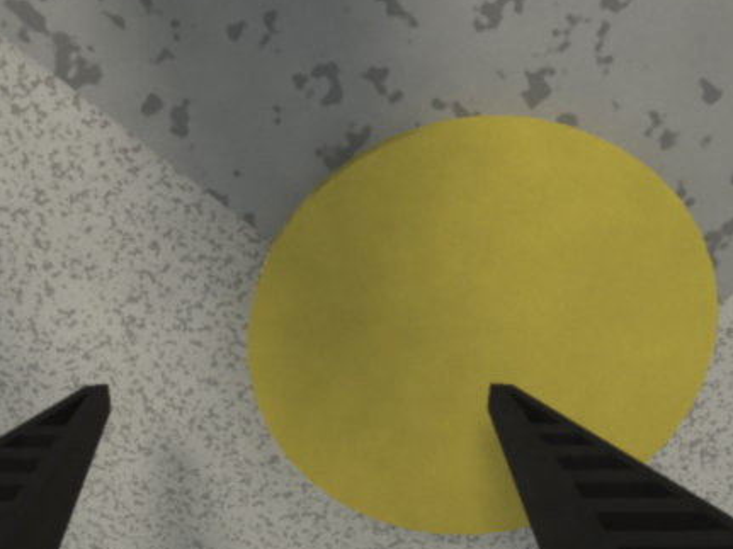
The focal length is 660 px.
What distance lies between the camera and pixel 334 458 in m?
0.135

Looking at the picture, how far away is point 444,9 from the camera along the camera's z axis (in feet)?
0.352

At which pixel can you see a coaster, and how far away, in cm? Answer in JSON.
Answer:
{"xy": [473, 305], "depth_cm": 12.4}

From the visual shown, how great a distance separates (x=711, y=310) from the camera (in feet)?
0.419

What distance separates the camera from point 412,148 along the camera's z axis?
112mm

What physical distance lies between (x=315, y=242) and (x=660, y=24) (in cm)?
6.7

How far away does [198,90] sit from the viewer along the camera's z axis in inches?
4.30

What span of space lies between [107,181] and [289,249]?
35mm

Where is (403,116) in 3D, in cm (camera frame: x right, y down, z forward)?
(0.6, -2.7, 11.4)

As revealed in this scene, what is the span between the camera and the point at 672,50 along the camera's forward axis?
11.3 cm

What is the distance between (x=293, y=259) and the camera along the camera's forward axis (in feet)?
0.387

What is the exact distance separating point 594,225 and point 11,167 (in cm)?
10.4

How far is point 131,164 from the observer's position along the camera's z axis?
114 millimetres

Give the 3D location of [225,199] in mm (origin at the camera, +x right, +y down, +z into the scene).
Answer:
(-26, -14, 117)
